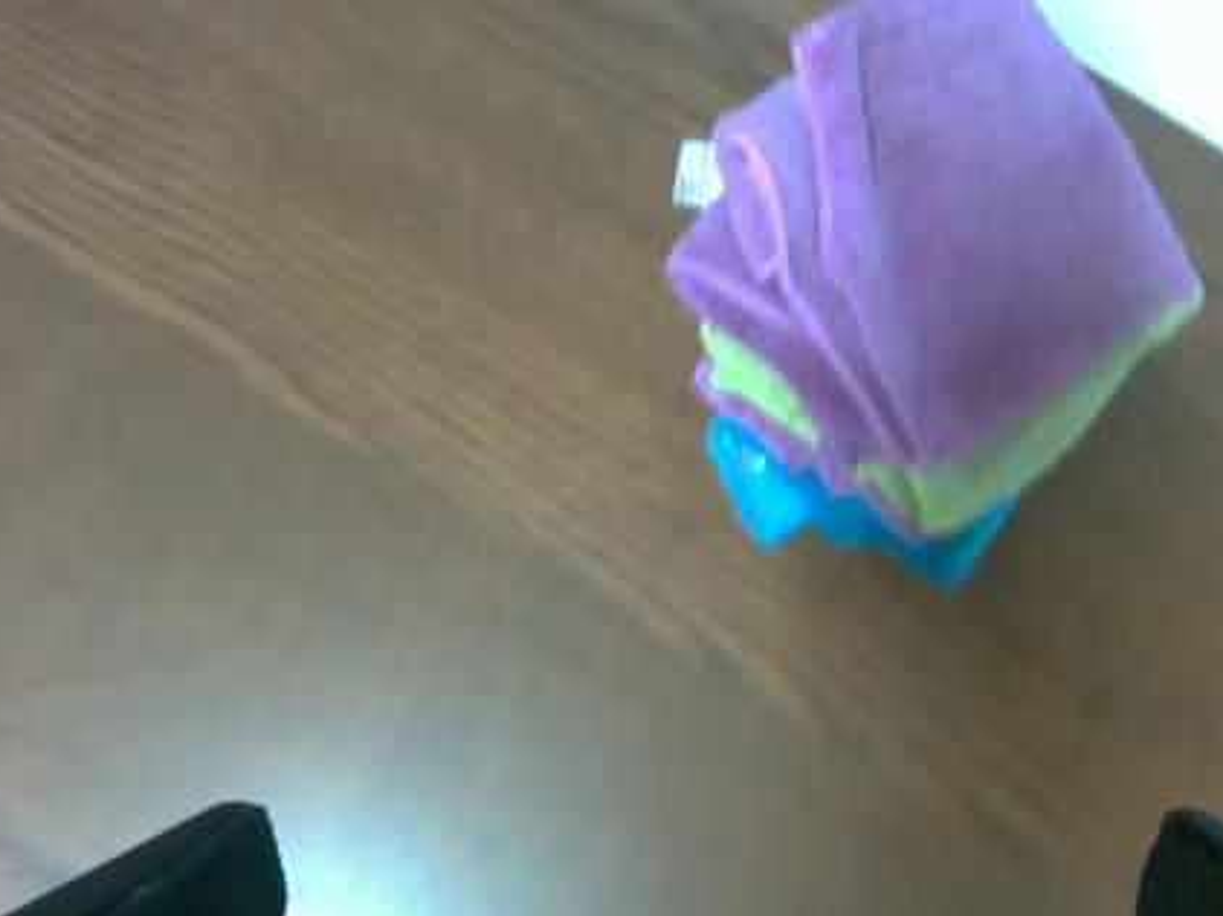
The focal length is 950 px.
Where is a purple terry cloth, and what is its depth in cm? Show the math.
Position in the image: (931, 250)
Opposite edges: (750, 343), (1094, 91)
Span in pixels = sqrt((1094 - 750)^2 + (343 - 91)^2) = 426 px
True span: about 12.9 cm
Distance from the camera = focal length * true span / span in pixels = 950 * 12.9 / 426 = 28.8 cm
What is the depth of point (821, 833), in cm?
37.9
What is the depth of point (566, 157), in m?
0.425
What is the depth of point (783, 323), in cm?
27.0
